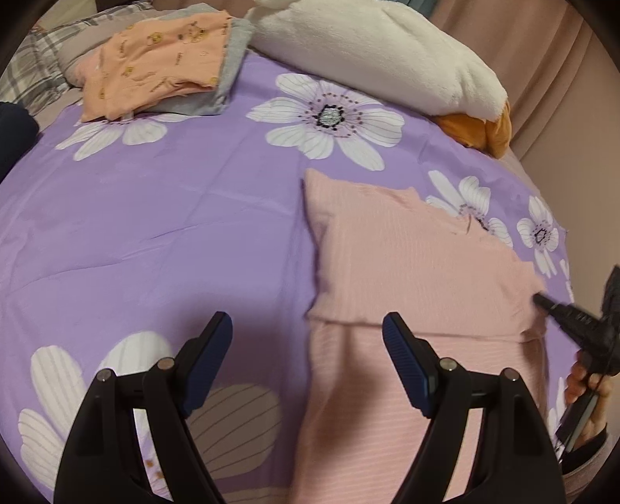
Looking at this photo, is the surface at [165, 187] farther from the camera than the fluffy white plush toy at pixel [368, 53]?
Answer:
No
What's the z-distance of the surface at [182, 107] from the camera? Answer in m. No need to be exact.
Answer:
About 0.27 meters.
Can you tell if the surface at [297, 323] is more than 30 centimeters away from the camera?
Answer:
No
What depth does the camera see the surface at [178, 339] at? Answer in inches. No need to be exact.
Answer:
I'd estimate 5 inches.
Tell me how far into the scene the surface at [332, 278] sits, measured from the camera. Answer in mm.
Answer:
Roughly 190 millimeters from the viewpoint.
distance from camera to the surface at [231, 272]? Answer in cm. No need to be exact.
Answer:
Estimated at 18 centimeters.
